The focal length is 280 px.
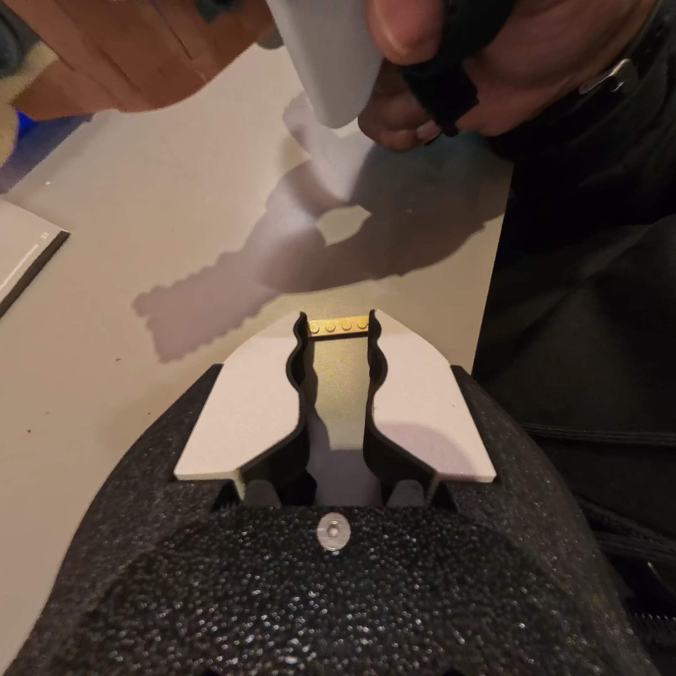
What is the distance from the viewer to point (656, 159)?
0.16 m

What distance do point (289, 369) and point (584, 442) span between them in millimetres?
120

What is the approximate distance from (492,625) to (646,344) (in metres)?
0.13

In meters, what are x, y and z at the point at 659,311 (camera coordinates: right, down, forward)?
(0.127, -0.010, 0.112)

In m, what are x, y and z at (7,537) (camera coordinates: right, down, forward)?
(-0.145, 0.087, 0.124)

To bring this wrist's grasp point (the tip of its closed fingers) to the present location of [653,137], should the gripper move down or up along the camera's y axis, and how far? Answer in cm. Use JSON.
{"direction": "up", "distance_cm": 9.7}

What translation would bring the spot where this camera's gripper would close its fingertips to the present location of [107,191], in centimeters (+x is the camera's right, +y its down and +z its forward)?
(-13.6, -7.6, 2.5)

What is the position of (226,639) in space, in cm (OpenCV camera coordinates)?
(-1.5, 4.1, 3.8)

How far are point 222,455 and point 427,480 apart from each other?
47 millimetres

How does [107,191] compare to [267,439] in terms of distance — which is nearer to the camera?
[267,439]

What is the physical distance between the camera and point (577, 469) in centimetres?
11.2

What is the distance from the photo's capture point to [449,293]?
0.512 feet

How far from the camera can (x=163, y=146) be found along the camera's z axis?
0.578 ft

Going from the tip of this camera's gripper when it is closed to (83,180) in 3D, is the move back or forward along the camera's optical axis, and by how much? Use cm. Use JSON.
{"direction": "forward", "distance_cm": 2.6}

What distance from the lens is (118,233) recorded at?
16.1 centimetres

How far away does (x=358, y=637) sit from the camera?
0.126 feet

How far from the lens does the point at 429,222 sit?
16.7cm

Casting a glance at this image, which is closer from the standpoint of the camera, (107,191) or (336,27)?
(336,27)

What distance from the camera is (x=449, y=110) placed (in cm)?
9.5

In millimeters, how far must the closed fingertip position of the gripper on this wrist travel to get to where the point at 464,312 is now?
70

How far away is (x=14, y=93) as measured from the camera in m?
0.06

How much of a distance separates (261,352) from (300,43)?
0.280ft

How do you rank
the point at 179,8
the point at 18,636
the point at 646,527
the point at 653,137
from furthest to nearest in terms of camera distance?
the point at 653,137 > the point at 18,636 > the point at 646,527 > the point at 179,8

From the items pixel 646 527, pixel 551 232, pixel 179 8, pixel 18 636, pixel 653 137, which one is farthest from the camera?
pixel 551 232

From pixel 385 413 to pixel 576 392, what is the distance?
0.340ft

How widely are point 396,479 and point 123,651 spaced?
0.178 feet
